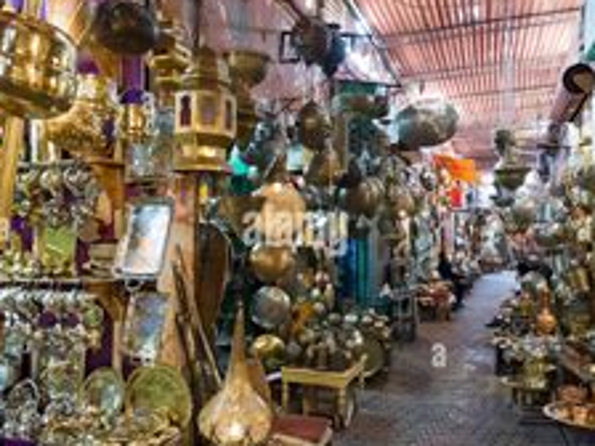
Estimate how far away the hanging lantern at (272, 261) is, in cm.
373.4
